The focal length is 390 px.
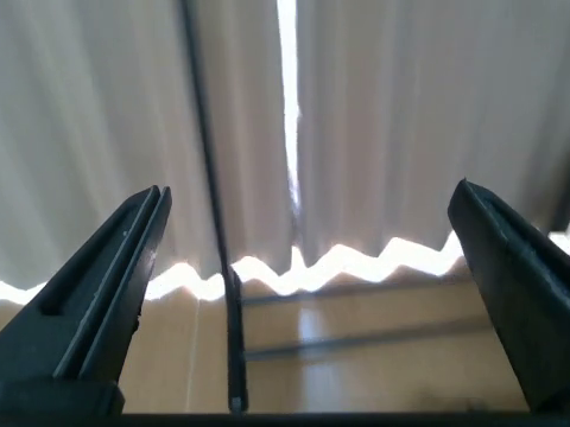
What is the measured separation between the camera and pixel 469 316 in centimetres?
96.2

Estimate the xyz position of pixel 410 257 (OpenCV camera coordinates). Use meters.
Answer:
(0.357, 0.127, 1.110)

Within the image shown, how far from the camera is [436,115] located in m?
0.89

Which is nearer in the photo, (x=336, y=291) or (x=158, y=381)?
(x=158, y=381)

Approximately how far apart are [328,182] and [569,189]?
0.66 meters

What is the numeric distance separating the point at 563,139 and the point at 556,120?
7.0 cm

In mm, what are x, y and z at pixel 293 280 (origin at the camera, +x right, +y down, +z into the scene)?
(24, 184, 1068)

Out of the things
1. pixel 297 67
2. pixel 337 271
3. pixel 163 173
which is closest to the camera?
pixel 297 67

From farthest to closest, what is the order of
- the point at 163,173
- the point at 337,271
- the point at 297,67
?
1. the point at 337,271
2. the point at 163,173
3. the point at 297,67

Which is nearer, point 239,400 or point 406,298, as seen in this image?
point 239,400

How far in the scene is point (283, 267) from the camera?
41.77 inches

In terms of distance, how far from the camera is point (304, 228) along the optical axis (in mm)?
1008

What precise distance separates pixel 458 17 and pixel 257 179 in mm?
549

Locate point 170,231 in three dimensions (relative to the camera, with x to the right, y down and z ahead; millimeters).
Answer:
(-306, 48, 1032)

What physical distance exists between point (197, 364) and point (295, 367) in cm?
22.3

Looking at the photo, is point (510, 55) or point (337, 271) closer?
point (510, 55)

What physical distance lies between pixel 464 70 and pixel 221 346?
32.41 inches

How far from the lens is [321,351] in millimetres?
904

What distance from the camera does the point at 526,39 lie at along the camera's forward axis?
82.1cm

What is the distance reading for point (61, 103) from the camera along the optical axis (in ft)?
2.67

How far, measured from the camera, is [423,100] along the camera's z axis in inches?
34.57

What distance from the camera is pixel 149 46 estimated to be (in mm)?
736

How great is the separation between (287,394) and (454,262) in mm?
602
